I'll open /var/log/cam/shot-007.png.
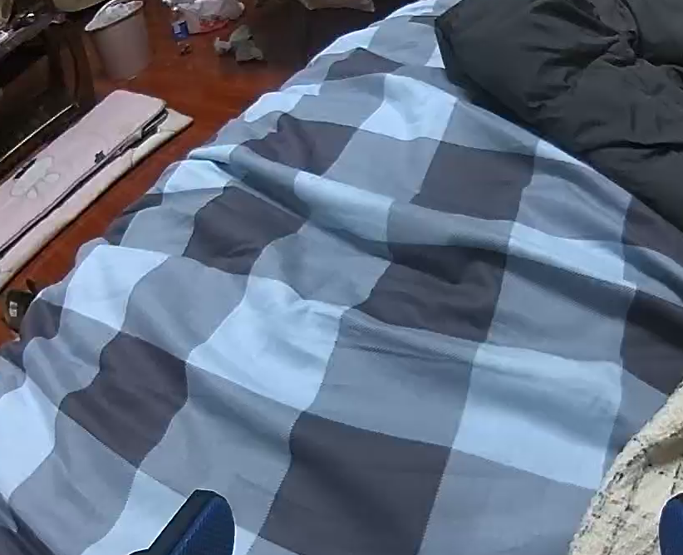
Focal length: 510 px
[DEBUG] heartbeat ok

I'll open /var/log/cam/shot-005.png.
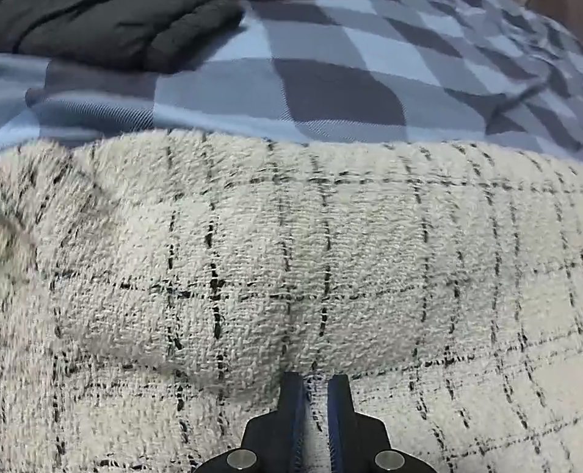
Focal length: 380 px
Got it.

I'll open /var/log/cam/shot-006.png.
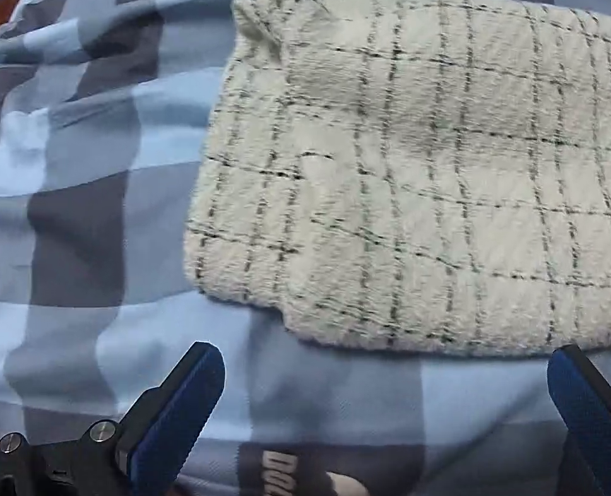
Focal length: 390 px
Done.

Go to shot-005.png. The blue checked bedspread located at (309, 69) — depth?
9.1 inches
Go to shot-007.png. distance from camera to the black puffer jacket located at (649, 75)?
12.9 inches
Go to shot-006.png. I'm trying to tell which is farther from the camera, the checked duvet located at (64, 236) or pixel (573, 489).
The checked duvet located at (64, 236)
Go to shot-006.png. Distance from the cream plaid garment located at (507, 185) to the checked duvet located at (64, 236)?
8.8 inches
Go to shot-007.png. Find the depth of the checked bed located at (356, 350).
10.0 inches
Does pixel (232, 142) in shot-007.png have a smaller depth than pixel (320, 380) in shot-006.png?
No
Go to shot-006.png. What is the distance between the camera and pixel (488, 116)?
5.9 inches
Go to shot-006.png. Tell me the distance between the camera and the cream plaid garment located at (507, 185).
5.9 inches
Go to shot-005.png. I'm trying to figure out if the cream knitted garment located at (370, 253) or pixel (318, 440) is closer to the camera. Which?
Pixel (318, 440)
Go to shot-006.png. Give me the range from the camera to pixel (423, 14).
5.7 inches
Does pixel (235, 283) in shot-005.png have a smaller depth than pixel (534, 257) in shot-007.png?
Yes
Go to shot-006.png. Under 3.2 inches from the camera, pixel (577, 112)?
No
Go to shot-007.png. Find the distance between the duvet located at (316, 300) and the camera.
11.2 inches
